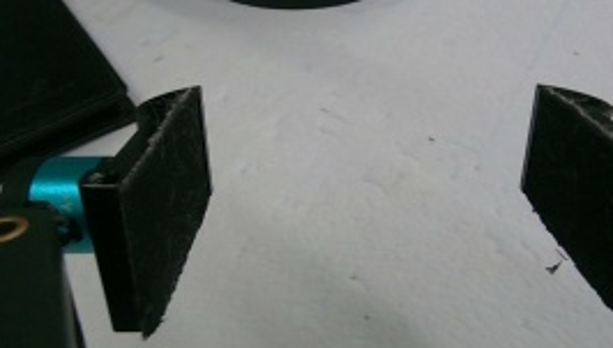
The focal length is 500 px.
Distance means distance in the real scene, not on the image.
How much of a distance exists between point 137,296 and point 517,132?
0.536 ft

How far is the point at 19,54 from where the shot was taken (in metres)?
0.211

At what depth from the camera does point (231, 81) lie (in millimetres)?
219

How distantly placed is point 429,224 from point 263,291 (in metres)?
0.059

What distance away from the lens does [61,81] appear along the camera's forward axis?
0.200 meters

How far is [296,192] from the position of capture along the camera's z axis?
0.181m

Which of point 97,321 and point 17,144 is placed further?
point 17,144

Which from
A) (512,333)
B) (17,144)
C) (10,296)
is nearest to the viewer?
(10,296)

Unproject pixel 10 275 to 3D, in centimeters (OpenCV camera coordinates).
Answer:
(-3.5, 1.2, 6.2)

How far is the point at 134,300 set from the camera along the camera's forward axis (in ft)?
0.252

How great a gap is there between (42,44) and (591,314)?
0.230 metres

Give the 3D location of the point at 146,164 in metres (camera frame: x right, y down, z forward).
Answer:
(-0.025, -0.002, 0.080)

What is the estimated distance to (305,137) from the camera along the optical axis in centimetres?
19.8

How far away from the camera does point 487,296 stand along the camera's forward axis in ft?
0.504

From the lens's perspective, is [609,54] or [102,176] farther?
[609,54]

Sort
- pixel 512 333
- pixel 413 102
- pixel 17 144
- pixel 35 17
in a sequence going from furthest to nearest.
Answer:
pixel 35 17 → pixel 413 102 → pixel 17 144 → pixel 512 333

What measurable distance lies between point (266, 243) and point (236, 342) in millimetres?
33

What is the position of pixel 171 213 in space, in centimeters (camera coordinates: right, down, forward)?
(-2.4, 0.7, 8.9)

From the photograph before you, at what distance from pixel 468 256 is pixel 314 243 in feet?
0.165

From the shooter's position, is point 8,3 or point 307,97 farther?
point 8,3

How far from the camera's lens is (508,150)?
0.188 m

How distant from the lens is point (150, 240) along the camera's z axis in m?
0.081

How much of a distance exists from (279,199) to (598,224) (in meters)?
0.112
